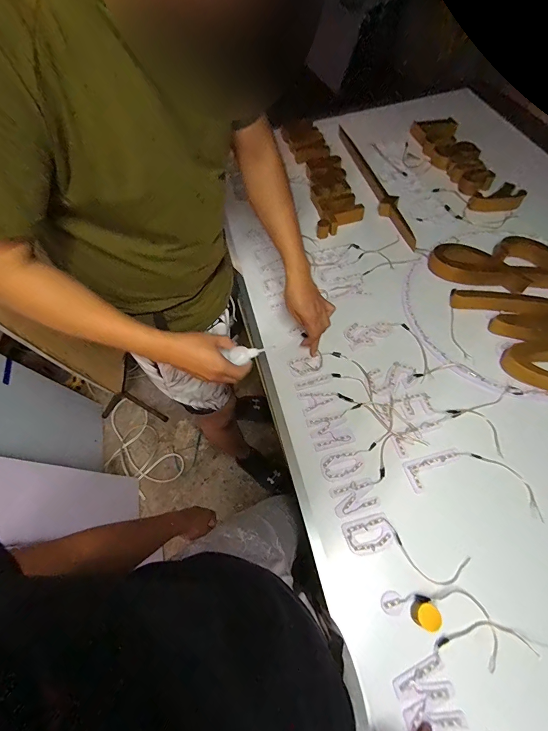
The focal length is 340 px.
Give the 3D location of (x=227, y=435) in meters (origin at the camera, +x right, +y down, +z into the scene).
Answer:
(-0.205, 0.308, 1.513)

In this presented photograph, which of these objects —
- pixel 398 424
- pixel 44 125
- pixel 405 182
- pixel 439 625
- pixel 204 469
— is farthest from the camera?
pixel 204 469

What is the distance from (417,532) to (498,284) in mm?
595

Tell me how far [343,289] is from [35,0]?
70.0cm

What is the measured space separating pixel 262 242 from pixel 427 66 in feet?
2.88

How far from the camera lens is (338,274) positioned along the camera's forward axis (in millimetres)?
891

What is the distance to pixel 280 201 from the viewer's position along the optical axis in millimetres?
643

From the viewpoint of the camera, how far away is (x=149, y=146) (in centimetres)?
43.5

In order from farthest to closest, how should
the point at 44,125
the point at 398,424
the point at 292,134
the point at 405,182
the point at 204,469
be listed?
the point at 204,469
the point at 292,134
the point at 405,182
the point at 398,424
the point at 44,125

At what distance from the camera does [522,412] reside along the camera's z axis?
69.0cm

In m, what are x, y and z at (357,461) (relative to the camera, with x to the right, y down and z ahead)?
(0.160, 0.185, 0.654)

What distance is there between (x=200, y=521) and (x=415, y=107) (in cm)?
147.7

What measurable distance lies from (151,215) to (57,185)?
118mm

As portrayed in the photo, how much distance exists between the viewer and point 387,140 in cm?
115.3

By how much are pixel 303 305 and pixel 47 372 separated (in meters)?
1.52

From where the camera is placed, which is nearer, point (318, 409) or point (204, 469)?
point (318, 409)

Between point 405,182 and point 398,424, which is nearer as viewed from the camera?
point 398,424

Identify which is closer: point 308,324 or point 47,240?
point 47,240

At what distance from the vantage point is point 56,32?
307 mm

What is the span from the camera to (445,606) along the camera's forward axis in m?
0.53

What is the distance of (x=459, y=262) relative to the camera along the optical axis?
2.750ft

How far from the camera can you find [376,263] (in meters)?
0.90

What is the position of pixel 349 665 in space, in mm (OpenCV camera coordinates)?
(106, 421, 479)
